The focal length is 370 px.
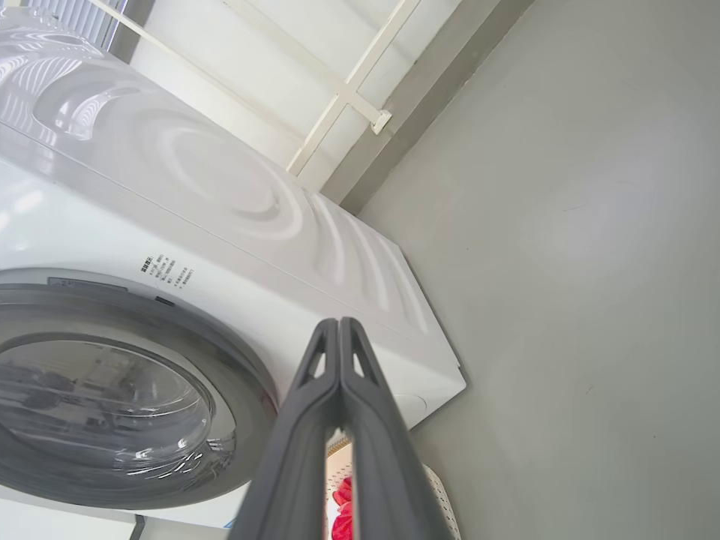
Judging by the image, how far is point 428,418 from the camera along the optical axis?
0.67 metres

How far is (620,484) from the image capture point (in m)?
0.41

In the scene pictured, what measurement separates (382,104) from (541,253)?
1.04 meters

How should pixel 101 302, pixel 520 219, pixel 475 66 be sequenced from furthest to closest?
pixel 475 66
pixel 520 219
pixel 101 302

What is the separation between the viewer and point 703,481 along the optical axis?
0.36m

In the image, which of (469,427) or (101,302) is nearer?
(101,302)

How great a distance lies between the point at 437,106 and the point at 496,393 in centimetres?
93.9

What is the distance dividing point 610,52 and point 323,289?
0.74 metres

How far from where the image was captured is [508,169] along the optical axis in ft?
2.78

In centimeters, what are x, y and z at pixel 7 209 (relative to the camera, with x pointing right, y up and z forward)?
(-33.8, 6.0, 32.0)

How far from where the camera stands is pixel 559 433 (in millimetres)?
488

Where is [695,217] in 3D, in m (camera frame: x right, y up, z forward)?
(0.428, 0.067, 0.497)

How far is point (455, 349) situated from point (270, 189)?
45.5 cm

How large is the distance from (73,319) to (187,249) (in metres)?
0.14

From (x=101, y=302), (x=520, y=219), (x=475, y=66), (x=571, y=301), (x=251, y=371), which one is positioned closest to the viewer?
(x=101, y=302)

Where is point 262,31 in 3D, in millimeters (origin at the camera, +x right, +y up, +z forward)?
(-316, 765, 1202)

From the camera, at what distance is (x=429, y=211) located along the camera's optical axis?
1023mm

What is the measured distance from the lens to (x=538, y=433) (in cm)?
51.1

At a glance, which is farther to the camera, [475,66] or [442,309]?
[475,66]

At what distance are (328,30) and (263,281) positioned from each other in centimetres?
115.2

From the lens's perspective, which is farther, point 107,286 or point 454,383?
point 454,383

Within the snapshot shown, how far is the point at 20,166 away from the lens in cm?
31.4

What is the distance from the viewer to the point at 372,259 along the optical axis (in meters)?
0.78
